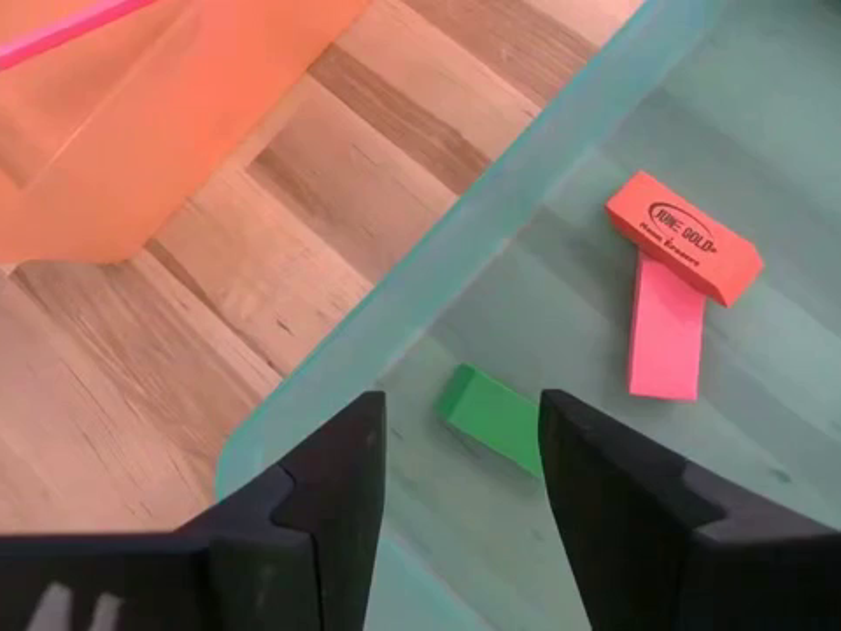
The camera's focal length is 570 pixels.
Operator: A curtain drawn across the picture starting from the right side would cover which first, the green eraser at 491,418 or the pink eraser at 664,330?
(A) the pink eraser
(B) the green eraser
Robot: A
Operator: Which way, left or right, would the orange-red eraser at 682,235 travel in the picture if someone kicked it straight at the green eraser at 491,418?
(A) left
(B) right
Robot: A
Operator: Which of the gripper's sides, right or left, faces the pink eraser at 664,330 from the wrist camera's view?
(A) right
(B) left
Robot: A
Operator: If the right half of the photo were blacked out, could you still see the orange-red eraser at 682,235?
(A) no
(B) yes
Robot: A
